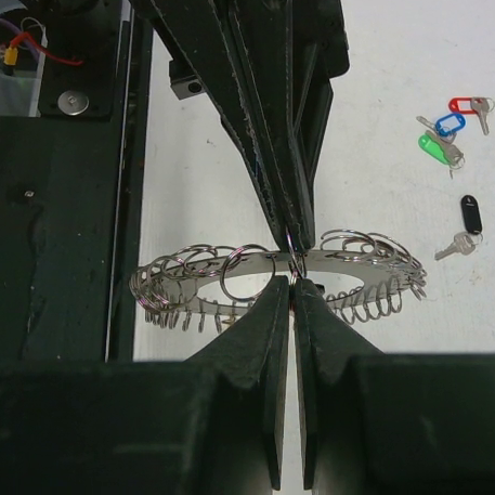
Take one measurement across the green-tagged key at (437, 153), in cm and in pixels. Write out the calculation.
Physical size ≈ 4.8 cm
Edges: (421, 136), (449, 165)
Size in the image = √((449 − 421)² + (165 − 136)²) = 40 px
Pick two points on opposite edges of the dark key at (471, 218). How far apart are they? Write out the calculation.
Physical size ≈ 4.7 cm
Edges: (467, 195), (475, 234)
Size in the image = √((475 − 467)² + (234 − 195)²) = 40 px
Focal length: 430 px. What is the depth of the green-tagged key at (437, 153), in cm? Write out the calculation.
Distance = focal length × physical size ÷ size in the image = 430 × 4.8 ÷ 40 = 51.6 cm
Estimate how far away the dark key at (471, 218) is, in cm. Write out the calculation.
Distance = focal length × physical size ÷ size in the image = 430 × 4.7 ÷ 40 = 50.5 cm
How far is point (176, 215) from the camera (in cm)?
42.4
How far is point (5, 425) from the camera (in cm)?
3.0
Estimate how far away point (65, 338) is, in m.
0.367
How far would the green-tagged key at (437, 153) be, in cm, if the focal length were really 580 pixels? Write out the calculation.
Distance = focal length × physical size ÷ size in the image = 580 × 4.8 ÷ 40 = 69.6 cm
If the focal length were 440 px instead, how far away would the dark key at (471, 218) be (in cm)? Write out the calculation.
Distance = focal length × physical size ÷ size in the image = 440 × 4.7 ÷ 40 = 51.7 cm
